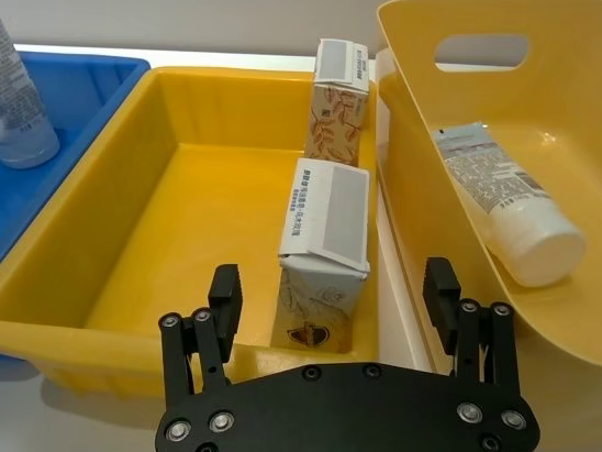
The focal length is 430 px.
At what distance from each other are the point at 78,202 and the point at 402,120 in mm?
189

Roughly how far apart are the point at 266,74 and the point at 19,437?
0.271m

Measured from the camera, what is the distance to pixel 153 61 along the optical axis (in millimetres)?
483

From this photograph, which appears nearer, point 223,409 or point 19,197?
point 223,409

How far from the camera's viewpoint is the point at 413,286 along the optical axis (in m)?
0.268

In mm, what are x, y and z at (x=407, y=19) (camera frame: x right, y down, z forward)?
(78, -152, 313)

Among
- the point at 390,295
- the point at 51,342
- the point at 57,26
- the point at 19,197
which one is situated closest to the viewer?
the point at 51,342

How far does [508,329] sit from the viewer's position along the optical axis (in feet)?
0.463

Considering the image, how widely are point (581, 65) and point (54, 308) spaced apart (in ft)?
1.339

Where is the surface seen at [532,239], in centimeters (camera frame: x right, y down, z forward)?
(13.7, 0.8, 24.9)

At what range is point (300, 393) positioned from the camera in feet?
0.359

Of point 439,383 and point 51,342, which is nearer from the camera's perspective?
point 439,383

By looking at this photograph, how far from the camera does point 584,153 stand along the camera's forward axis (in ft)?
1.141

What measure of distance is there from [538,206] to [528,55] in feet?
0.490

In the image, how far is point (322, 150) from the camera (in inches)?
11.53

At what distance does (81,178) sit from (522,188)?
27.2cm

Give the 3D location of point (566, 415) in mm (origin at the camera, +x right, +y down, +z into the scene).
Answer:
(105, 75, 165)

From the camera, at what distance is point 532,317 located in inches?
10.16

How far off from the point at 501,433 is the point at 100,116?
0.966ft

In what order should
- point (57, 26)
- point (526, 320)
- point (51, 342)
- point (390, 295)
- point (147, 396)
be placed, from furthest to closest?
1. point (57, 26)
2. point (390, 295)
3. point (147, 396)
4. point (51, 342)
5. point (526, 320)

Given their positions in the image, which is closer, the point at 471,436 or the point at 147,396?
the point at 471,436

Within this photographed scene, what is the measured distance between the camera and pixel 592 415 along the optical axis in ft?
0.517

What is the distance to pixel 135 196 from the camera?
30.9 cm
